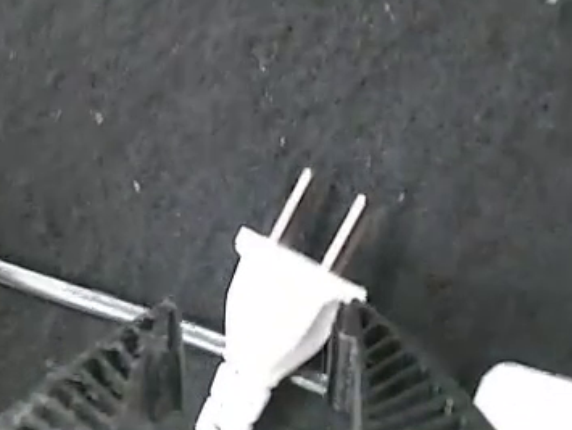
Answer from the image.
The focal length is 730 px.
### Checking: how far is pixel (489, 337) from my camera right now (millimeters)? Digits only.
134

### Do you think the white two-prong plug at (276, 308) or pixel (113, 229) is closer to the camera?
white two-prong plug at (276, 308)

### So how far away from us is pixel (434, 290) in this picture (millimeters)? Digits only.
137

### does the camera sit more than 400 millimetres from pixel (91, 100)
True or false?
False.

### Which one is farther, camera-wise: pixel (521, 219) or pixel (2, 400)?
pixel (2, 400)

### The white two-prong plug at (276, 308) and pixel (489, 337): distance (millimeters)? Digits only.
38

### Pixel (377, 287) — depth (millimeters)? Digits only.
139

